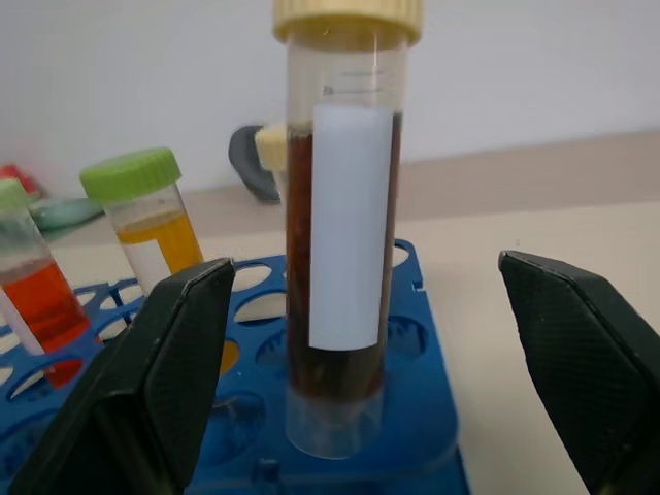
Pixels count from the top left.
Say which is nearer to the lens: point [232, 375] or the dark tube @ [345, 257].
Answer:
The dark tube @ [345, 257], by the look of it.
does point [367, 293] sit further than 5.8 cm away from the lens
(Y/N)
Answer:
Y
